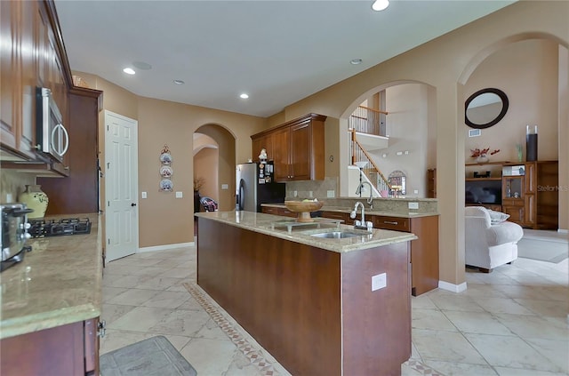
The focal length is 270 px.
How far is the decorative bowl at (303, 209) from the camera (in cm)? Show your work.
Edges: (284, 205), (322, 205)
True size ≈ 32.2 cm
Size in pixels = 322 - 284 = 38 px
Distance = focal length * true size / size in pixels = 270 * 32.2 / 38 = 228.8 cm
